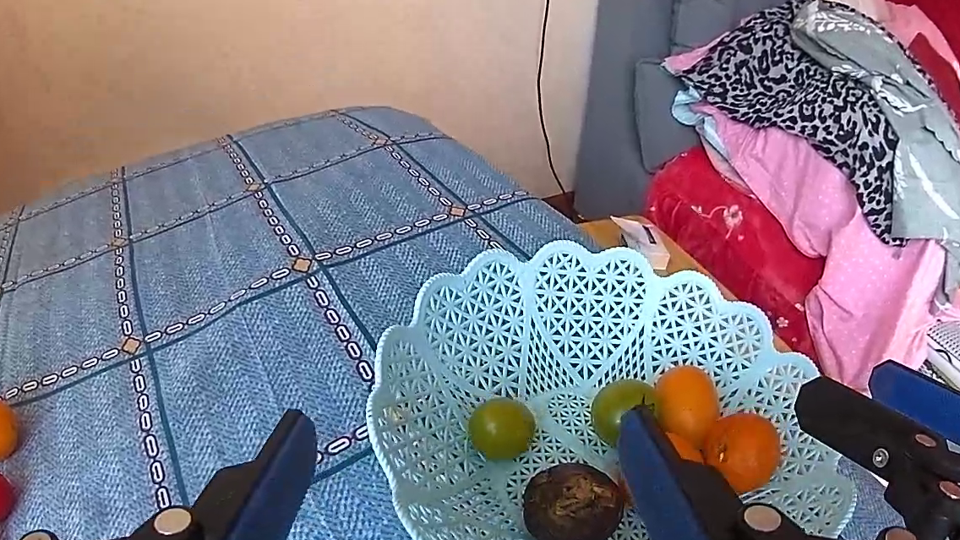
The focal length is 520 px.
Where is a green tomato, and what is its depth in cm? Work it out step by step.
Location: (500, 428)
Endpoints: (466, 428), (537, 428)
Apparent span = 537 - 466 = 71 px
Physical span: about 3.1 cm
Distance from the camera = focal length * physical span / apparent span = 520 * 3.1 / 71 = 22.7 cm
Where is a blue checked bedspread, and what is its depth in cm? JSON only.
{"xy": [152, 313], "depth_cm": 29.5}
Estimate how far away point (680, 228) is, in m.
1.325
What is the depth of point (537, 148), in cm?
156.9
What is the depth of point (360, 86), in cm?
116.3
